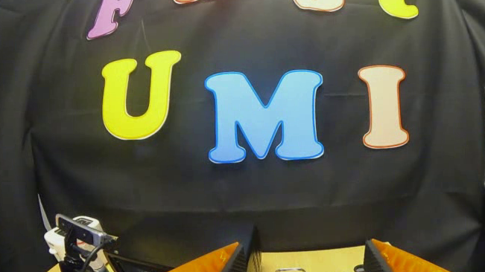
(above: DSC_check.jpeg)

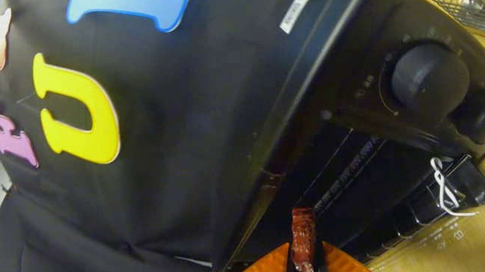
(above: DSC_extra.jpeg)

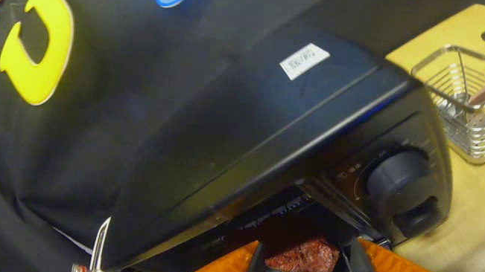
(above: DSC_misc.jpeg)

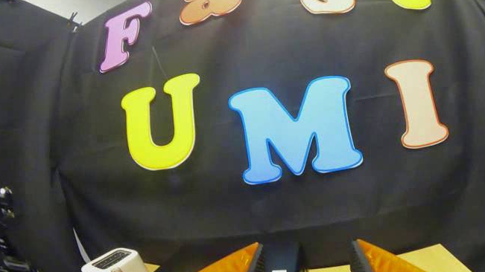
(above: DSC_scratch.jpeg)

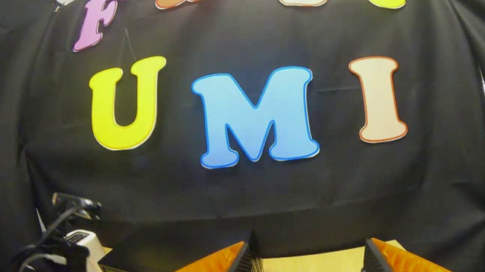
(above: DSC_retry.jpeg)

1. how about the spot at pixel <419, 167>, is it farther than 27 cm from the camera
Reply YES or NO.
YES
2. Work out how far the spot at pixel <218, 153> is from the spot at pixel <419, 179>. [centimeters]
61.9
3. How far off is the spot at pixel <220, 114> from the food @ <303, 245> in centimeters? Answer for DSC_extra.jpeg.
39.0
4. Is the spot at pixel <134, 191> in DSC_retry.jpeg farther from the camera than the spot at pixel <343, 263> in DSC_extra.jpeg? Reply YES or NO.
YES
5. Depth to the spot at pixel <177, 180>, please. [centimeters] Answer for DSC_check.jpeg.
71.3
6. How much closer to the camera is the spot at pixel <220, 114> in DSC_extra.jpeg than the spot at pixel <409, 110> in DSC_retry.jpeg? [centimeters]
11.7
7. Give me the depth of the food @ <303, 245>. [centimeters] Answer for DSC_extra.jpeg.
10.5
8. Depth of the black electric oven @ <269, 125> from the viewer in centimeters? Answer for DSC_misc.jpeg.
11.7
